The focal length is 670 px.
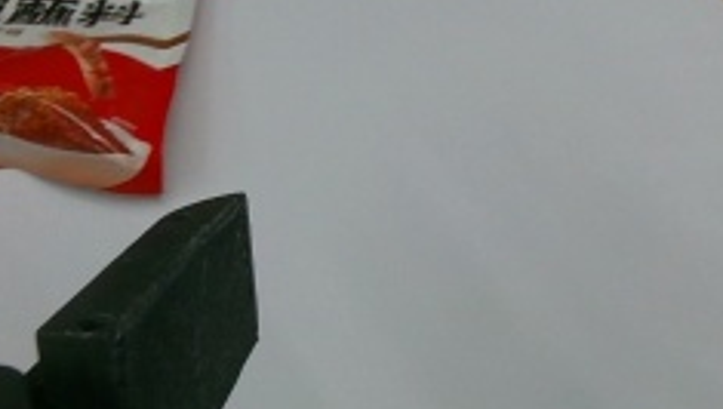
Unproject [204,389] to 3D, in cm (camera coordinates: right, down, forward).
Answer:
(-1.9, 2.2, 8.5)

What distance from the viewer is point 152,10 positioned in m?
0.32

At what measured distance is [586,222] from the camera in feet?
0.94

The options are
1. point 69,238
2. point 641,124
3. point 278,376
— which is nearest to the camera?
point 278,376

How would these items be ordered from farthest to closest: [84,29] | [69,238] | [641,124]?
[641,124]
[84,29]
[69,238]

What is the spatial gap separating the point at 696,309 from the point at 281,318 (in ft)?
0.56

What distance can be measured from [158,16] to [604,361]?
245mm

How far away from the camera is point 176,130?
0.960 ft

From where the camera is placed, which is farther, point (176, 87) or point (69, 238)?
point (176, 87)

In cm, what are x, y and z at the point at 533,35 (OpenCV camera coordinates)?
(9.3, -9.1, 34.8)

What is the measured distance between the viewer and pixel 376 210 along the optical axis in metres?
0.28

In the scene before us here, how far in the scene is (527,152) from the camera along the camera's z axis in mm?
305

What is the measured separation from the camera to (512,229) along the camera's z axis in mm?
282

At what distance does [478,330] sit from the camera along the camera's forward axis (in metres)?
0.26

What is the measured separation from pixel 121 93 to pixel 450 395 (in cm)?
17.3

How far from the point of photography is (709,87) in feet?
1.12

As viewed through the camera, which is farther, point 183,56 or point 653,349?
point 183,56

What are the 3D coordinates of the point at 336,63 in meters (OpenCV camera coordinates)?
(-0.011, -0.068, 0.323)

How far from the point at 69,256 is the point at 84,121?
0.05 m

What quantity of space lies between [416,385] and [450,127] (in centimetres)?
12.3

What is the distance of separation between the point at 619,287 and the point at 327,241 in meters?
0.12

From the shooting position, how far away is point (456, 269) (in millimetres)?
270

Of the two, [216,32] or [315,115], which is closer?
[315,115]
